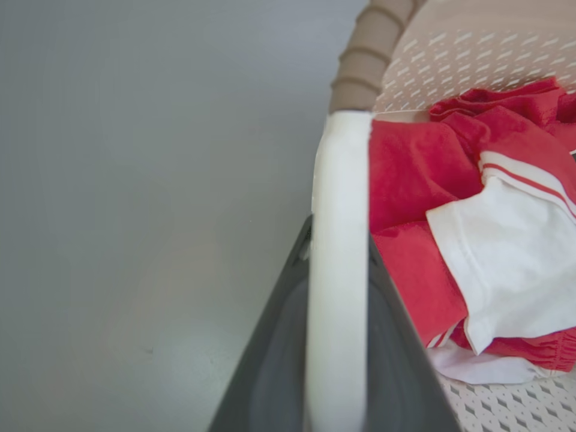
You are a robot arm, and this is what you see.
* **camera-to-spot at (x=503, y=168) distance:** 5.7 inches
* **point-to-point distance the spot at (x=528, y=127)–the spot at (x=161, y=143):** 10.7 inches
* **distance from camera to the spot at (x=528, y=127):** 5.9 inches
